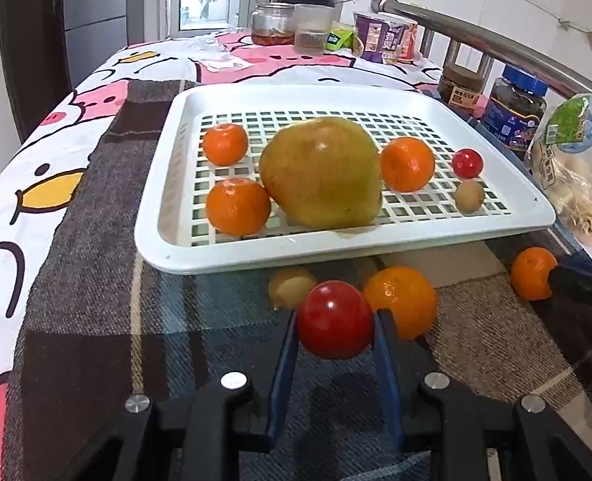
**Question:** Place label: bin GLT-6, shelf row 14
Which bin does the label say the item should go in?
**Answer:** The label says it should go in bin GLT-6.

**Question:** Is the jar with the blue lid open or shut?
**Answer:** Shut

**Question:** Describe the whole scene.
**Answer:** A gripper reaches over a table covered with a dark checked cloth and a cartoon-patterned cloth. A white tray with a grid base holds several fruits, and more round fruits lie outside it. Jars, packets and a metal rail are visible in the background.

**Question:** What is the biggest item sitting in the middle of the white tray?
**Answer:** It is a large, yellowish-green and brown rounded fruit.

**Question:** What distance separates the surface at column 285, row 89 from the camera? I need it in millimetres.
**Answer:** Looks like 339 mm.

